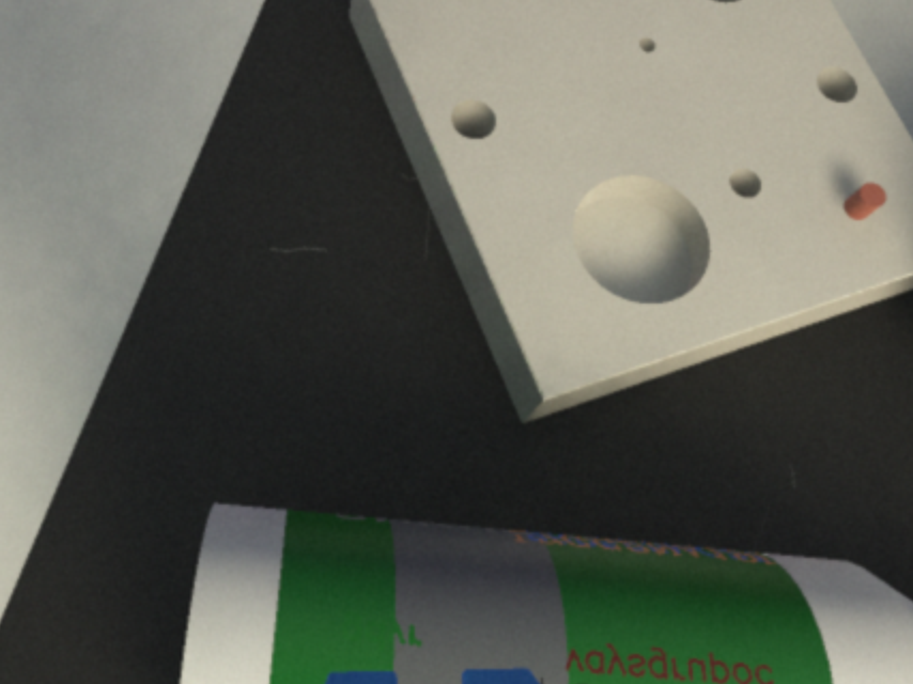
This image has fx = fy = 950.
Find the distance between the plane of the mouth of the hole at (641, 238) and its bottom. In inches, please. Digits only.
0.5
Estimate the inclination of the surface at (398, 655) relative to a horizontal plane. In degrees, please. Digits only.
8
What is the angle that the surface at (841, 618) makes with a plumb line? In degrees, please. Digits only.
59
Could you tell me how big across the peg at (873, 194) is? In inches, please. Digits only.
0.3
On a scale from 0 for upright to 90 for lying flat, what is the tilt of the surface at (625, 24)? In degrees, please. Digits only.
90
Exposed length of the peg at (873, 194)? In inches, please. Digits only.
0.3
